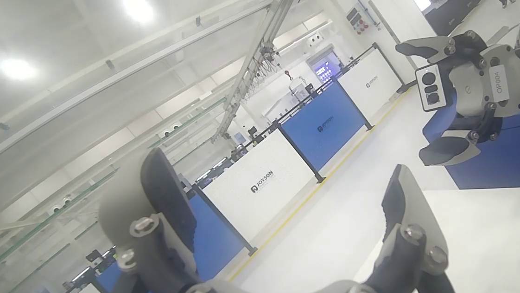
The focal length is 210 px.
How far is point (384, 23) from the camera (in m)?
3.18
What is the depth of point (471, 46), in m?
0.21
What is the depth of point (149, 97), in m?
3.90
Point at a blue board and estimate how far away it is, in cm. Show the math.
Pixel: (329, 120)
Endpoints: (308, 104), (342, 146)
Span in the image = sqrt((342 - 308)**2 + (146 - 104)**2) = 54 px
True span ~ 78.5 cm
Depth = focal length * true span / span in the image = 210 * 78.5 / 54 = 305.3 cm
